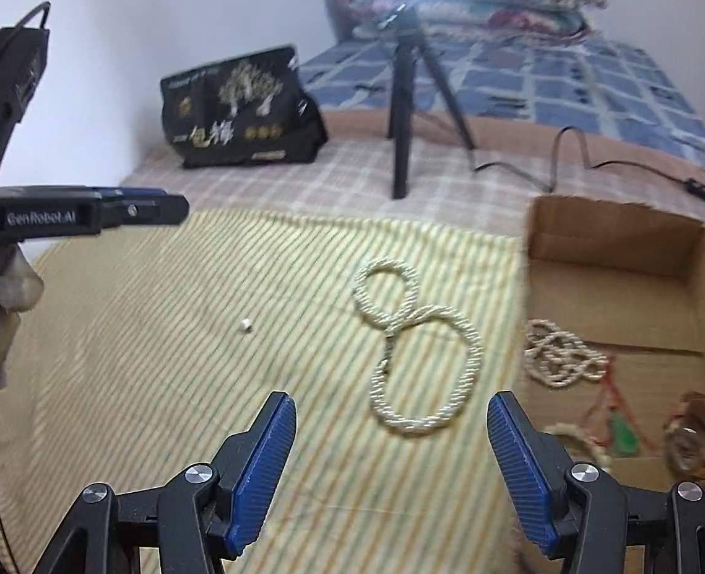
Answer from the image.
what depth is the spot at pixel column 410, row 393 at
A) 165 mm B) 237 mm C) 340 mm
B)
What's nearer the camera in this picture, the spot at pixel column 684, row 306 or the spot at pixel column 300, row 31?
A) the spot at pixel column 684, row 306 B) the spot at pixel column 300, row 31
A)
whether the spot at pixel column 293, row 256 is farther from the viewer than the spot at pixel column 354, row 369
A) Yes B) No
A)
